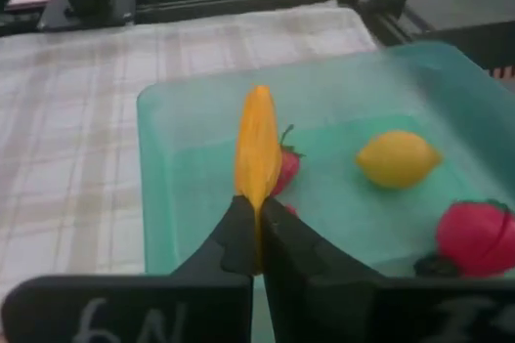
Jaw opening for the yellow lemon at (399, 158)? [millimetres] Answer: Approximately 46 millimetres.
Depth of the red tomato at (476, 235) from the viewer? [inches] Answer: 7.4 inches.
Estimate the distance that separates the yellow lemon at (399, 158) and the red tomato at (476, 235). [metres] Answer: 0.065 metres
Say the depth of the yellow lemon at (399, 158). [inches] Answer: Maybe 8.8 inches.
